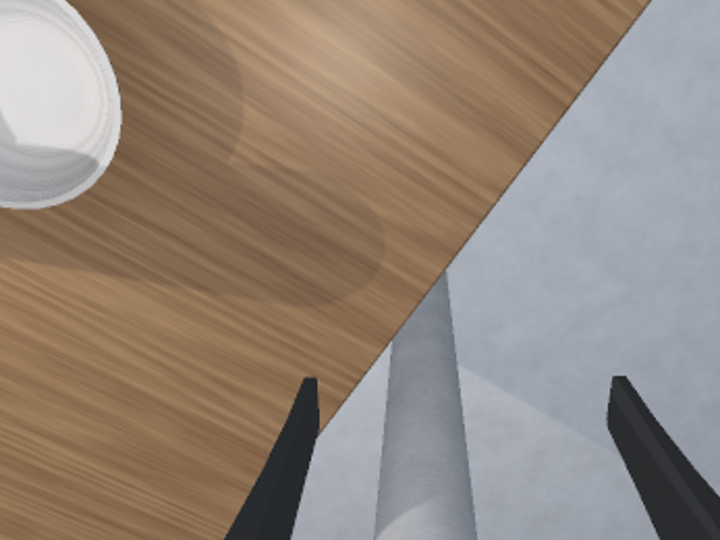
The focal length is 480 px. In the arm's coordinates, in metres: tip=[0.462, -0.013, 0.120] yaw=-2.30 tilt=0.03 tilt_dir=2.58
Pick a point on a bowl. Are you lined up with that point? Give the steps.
Bowl: pixel (1, 84)
Where the gripper would land: (440, 208)
Gap right in the image: about -0.191 m
Gap up in the image: about 0.057 m
Image right, in the arm's axes = (cos(yaw), sin(yaw)) = (cos(-2.30), sin(-2.30)) = (-0.666, -0.746)
Image up, in the arm's axes = (-sin(yaw), cos(yaw)) = (0.746, -0.666)
Move = gap right * image right + gap up * image up = -0.191 * (-0.666, -0.746) + 0.057 * (0.746, -0.666) = (0.170, 0.105) m
Goal = tip + move = (0.462, -0.013) + (0.170, 0.105) = (0.632, 0.092) m
Length of the move = sqrt(0.170^2 + 0.105^2) = 0.200 m
Lined up (within 0.02 m)? 0.200 >= 0.02, so no
